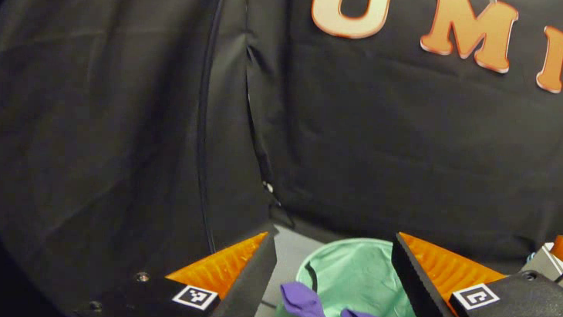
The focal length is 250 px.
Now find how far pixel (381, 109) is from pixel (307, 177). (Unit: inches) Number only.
18.5
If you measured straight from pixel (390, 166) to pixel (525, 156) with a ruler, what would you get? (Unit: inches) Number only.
21.1
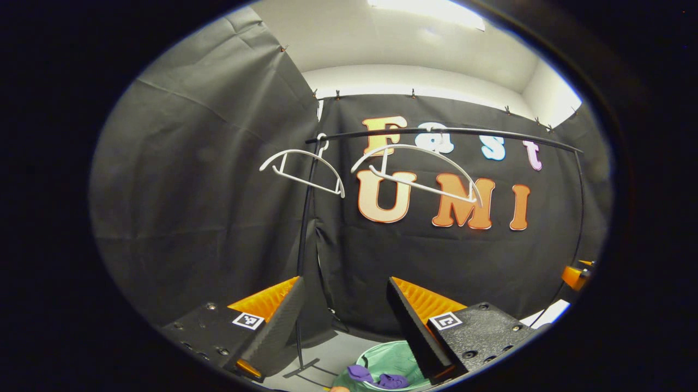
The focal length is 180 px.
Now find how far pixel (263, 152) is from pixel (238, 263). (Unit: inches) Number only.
19.9
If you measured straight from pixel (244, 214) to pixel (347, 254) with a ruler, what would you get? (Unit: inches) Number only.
24.6
